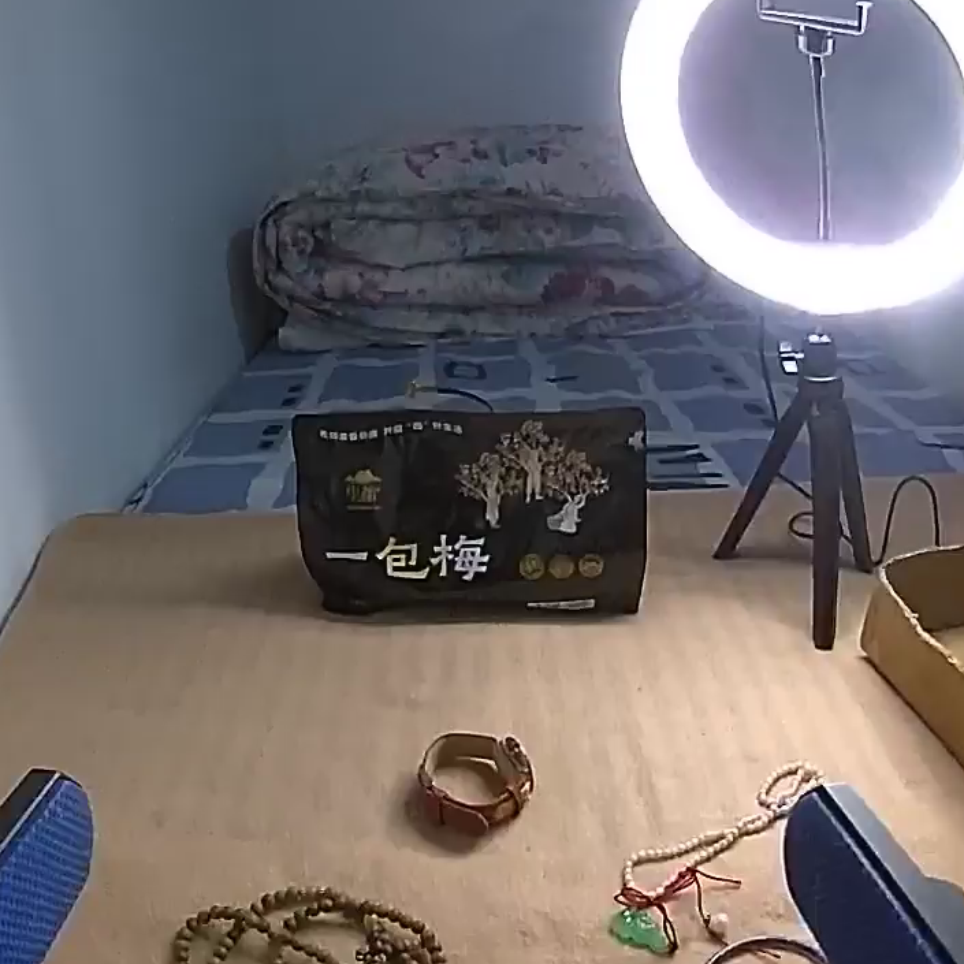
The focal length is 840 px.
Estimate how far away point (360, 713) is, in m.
0.496
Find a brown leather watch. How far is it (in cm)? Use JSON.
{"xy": [476, 786], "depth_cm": 43.5}
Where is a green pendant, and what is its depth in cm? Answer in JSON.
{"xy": [641, 929], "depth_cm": 34.0}
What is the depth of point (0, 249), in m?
0.595
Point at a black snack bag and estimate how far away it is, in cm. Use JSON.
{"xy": [472, 517], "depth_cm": 55.8}
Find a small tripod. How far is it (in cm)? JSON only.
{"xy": [823, 446], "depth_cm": 51.3}
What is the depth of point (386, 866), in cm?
38.8
